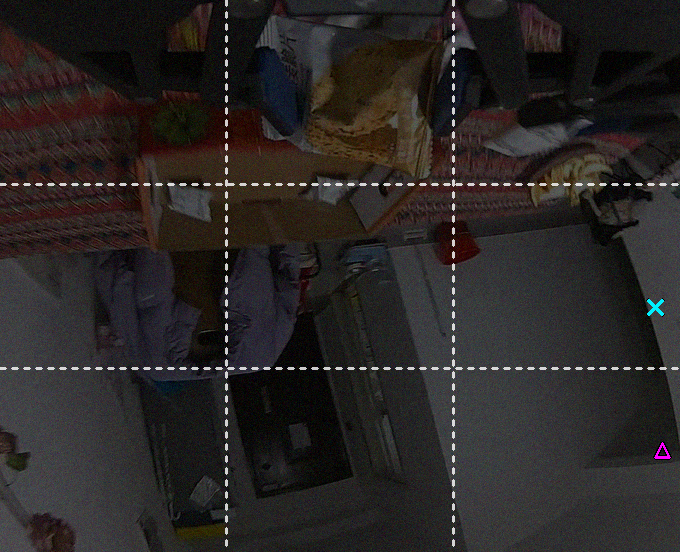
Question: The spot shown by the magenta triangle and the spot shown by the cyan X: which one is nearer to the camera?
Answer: The spot shown by the cyan X

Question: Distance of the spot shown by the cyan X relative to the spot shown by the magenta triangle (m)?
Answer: 1.66 metres

